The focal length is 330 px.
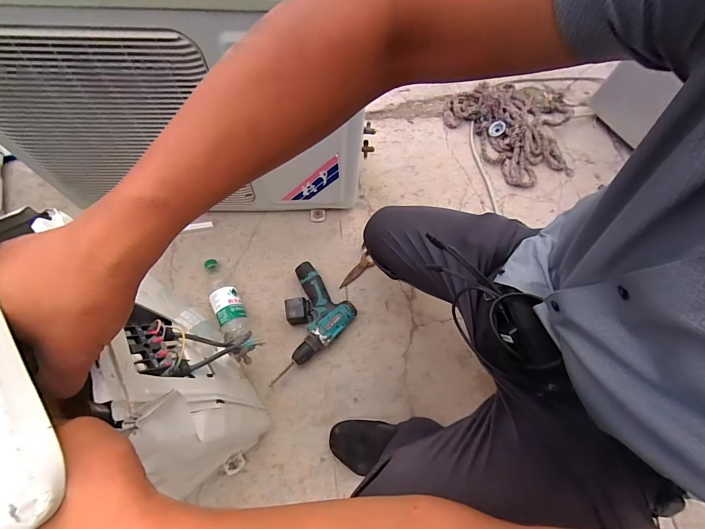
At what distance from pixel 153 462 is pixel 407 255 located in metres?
0.49

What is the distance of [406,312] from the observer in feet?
2.75

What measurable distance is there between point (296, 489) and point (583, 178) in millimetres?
1199

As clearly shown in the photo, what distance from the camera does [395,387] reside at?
2.503ft

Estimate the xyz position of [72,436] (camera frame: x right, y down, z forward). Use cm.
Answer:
(-16.7, 10.2, 19.4)

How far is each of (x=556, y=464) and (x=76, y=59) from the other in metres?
0.86

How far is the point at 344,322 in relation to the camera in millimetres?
773

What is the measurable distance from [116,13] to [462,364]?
0.91 metres

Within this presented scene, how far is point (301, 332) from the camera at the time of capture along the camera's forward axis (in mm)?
803

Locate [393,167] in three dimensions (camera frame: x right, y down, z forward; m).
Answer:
(0.131, -0.308, 1.035)

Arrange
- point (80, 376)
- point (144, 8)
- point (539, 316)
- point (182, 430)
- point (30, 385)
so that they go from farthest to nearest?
1. point (144, 8)
2. point (539, 316)
3. point (182, 430)
4. point (80, 376)
5. point (30, 385)

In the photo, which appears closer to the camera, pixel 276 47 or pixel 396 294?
pixel 276 47

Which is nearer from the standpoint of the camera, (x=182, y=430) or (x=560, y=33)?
(x=560, y=33)

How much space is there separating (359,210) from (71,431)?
2.703ft

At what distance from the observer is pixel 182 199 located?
0.665 feet

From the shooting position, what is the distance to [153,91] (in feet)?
1.88

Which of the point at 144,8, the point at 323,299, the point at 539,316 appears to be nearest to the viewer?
the point at 539,316

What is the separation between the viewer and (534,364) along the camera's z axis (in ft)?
1.24

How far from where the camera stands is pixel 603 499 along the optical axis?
32.1 cm

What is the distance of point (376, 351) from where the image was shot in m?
0.79

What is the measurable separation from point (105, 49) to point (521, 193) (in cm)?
104.6

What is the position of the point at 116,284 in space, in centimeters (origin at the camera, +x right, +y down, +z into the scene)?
(-14.8, 1.2, 20.4)

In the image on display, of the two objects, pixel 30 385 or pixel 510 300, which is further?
pixel 510 300
